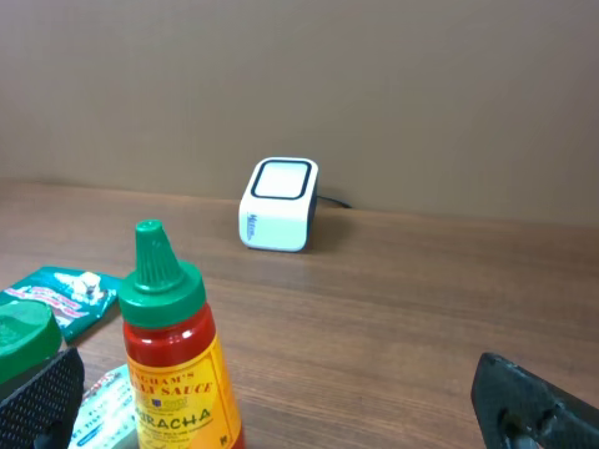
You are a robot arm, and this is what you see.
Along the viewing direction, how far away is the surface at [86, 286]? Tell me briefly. Close to 16.7 in.
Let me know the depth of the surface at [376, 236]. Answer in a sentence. I'd estimate 22.2 in.
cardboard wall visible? yep
